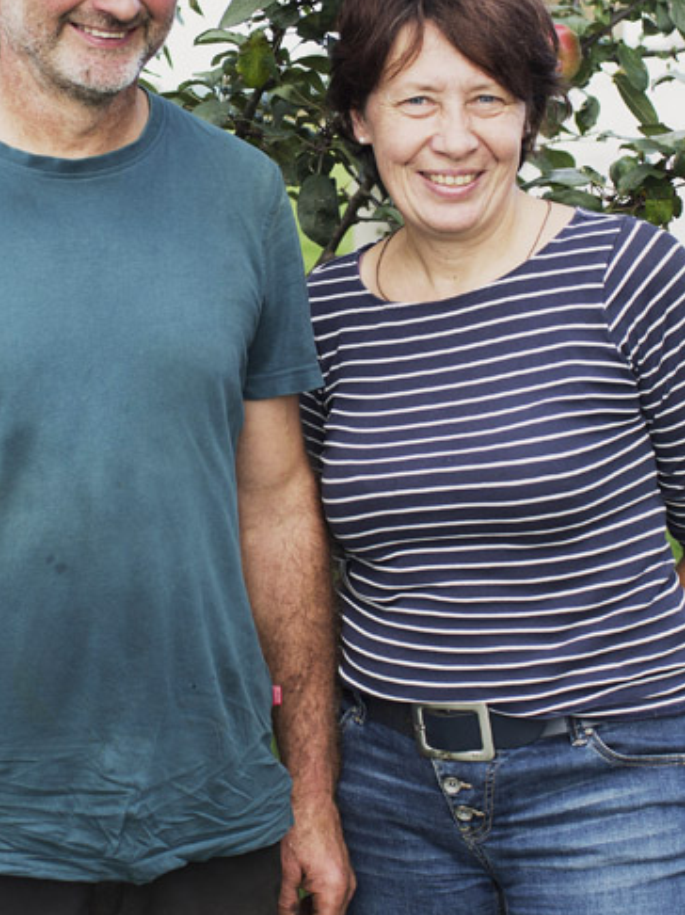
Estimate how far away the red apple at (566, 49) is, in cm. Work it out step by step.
Edges: (563, 25), (567, 83)
Actual span ≈ 8.5 cm
Apparent span = sqrt((567 - 563)^2 + (83 - 25)^2) = 58 px
Focal length ≈ 1520 px
Depth = focal length * actual span / apparent span = 1520 * 8.5 / 58 = 222.8 cm
